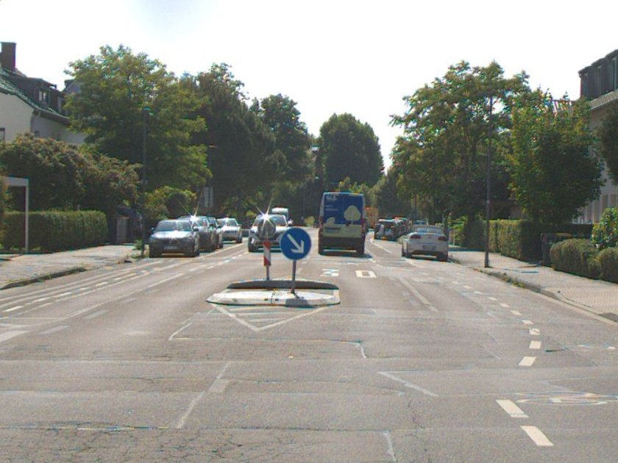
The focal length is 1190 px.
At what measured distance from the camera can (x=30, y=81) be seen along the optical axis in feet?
221

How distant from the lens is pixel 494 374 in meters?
11.9

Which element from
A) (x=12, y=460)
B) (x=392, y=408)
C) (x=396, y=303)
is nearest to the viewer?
(x=12, y=460)

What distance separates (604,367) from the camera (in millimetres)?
12556

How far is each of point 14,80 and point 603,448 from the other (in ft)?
206

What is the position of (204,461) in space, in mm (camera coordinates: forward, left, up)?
(7660, 660, -1400)

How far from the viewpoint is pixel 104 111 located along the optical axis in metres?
67.7

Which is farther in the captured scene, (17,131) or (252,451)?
(17,131)

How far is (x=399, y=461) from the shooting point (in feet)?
25.3

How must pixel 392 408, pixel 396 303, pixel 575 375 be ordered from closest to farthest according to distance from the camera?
pixel 392 408, pixel 575 375, pixel 396 303

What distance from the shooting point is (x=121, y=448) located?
7999 millimetres

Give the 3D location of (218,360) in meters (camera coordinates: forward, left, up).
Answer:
(12.70, 0.95, -1.30)

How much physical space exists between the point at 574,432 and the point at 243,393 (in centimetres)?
308

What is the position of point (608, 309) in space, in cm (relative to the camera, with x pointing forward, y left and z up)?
(2197, -562, -140)

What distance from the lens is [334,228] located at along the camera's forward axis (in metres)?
50.9

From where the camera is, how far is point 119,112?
223 ft

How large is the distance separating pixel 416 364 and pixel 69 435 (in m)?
4.88

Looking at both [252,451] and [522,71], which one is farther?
[522,71]

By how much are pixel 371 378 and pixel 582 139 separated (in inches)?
1490

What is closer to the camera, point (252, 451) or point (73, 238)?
point (252, 451)

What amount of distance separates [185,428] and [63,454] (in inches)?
41.7

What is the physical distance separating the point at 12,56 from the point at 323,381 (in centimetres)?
6637

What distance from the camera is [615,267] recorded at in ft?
102
